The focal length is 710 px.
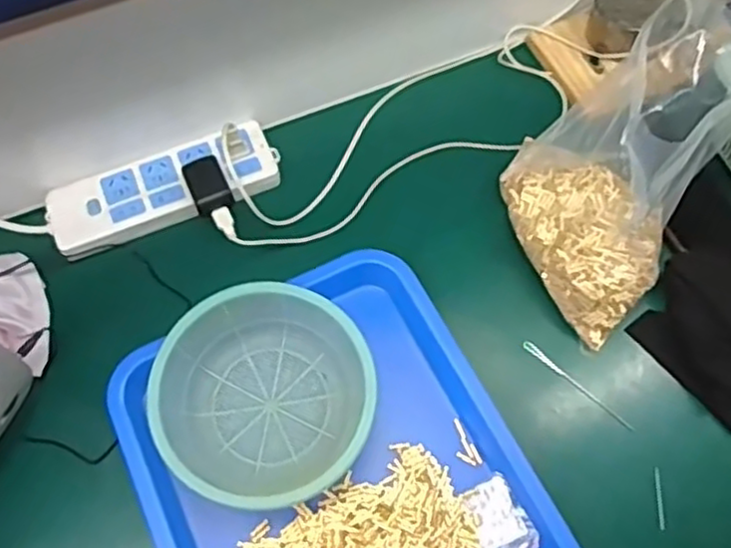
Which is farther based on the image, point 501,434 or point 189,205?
point 189,205

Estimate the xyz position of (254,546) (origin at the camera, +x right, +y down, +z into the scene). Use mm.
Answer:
(-94, 231, 593)

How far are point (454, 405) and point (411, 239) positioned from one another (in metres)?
0.176

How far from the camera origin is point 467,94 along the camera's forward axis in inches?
32.31

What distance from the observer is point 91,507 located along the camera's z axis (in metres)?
0.659

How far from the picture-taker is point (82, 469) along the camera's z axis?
2.157 feet

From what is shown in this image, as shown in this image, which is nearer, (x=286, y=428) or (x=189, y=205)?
(x=286, y=428)

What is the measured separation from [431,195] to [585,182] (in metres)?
0.151

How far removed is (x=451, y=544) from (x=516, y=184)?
34.5 centimetres

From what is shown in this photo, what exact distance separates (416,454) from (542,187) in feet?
0.943

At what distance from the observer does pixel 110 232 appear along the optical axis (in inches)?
28.08

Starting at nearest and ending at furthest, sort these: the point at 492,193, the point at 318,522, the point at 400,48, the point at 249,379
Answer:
1. the point at 318,522
2. the point at 249,379
3. the point at 492,193
4. the point at 400,48

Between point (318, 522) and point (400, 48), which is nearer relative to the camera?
point (318, 522)

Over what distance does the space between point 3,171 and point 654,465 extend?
68.9 centimetres

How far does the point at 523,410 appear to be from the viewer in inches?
26.40

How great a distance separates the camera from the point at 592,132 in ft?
2.319

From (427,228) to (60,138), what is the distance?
394 mm

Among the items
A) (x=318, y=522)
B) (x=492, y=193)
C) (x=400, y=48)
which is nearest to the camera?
(x=318, y=522)

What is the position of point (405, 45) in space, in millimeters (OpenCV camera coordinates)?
(45, -261, 808)

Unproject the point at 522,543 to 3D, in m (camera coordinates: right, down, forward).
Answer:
(0.129, 0.224, 0.594)

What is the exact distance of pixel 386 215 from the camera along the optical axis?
741mm

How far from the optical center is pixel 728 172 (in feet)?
2.432

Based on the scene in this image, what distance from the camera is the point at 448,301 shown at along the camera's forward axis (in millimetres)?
706
